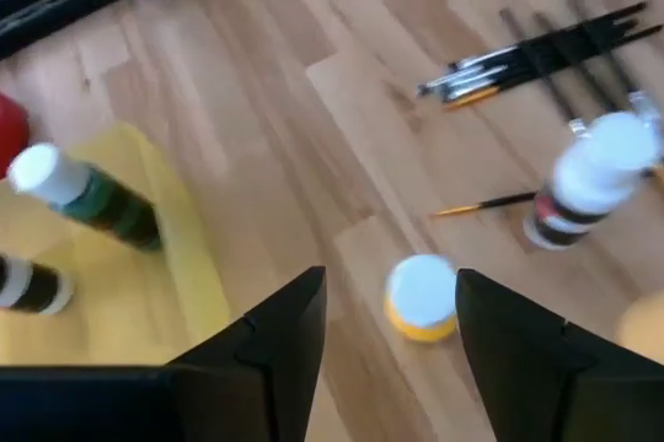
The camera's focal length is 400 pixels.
the yellow-bodied bottle located at [422, 296] side-to-side offset relative to the gripper = 13 mm right.
the yellow-bodied bottle located at [422, 296] forward distance from tips along the tool axis = 34 mm.
wrist frame vert delta from the gripper's centerline to the yellow-bodied bottle located at [422, 296] = 20 mm down.
